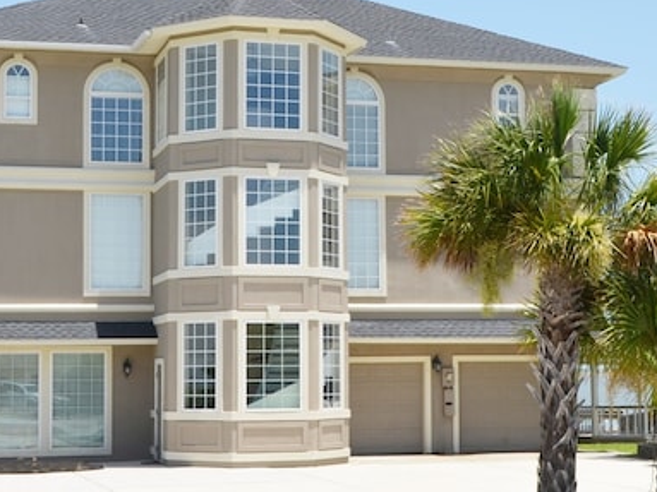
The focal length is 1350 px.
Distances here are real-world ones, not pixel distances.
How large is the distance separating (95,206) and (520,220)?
1732cm

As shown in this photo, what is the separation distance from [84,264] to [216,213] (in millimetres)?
3653

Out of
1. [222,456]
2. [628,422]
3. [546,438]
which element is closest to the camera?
[546,438]

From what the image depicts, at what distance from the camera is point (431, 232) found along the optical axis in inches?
538

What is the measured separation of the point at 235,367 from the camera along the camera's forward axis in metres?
26.7

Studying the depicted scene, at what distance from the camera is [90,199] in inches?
1149

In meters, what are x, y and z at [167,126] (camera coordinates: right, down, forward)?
(-3.37, -2.51, 28.25)

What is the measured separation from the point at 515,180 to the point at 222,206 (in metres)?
14.2

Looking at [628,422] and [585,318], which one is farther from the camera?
[628,422]

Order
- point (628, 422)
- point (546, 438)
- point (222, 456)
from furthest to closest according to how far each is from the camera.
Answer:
point (628, 422) > point (222, 456) > point (546, 438)

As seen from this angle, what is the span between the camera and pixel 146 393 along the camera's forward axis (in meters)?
29.1

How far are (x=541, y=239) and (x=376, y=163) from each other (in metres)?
17.7

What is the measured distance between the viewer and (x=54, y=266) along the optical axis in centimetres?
2888

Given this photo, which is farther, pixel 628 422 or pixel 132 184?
pixel 628 422

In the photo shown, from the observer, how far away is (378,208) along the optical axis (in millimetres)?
30531

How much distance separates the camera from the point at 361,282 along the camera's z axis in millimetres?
30371

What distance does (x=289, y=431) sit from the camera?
26849 mm

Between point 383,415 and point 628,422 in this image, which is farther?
point 628,422

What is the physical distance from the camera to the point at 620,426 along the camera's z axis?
36436mm

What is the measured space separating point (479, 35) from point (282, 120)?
7571 mm

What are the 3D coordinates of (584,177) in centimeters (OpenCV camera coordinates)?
(258, -69, 1363)

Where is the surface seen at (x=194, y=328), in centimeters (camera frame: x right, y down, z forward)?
(-271, 167, 2727)

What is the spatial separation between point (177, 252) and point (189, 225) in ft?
2.01
